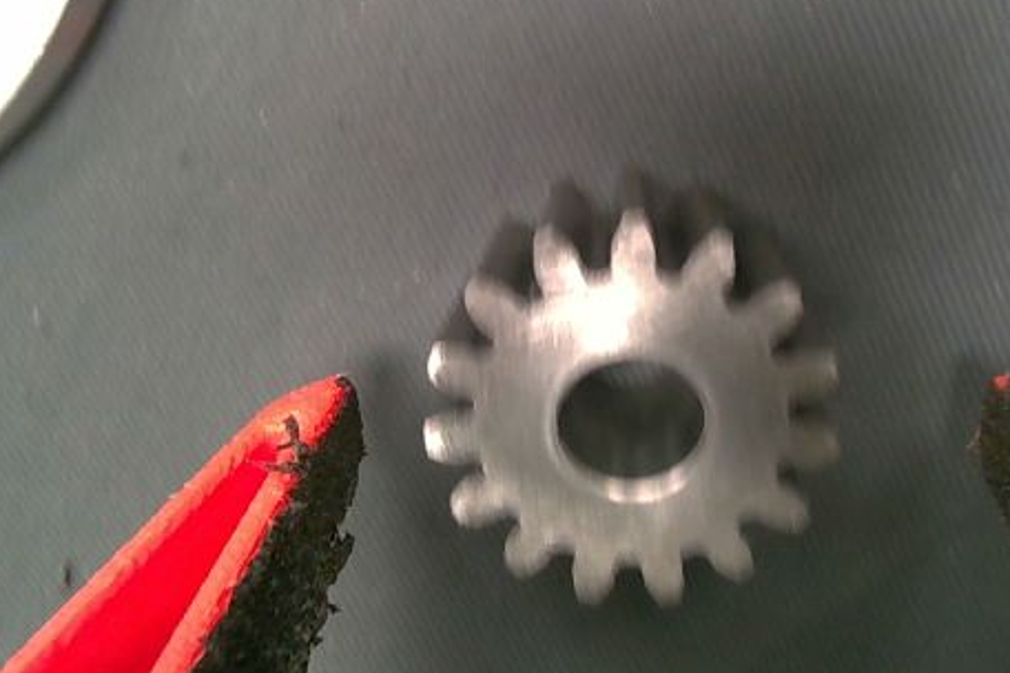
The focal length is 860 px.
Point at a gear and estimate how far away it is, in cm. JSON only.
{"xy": [647, 317], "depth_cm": 8.4}
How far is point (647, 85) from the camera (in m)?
0.104
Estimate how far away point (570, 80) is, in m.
0.104
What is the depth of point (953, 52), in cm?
10.3
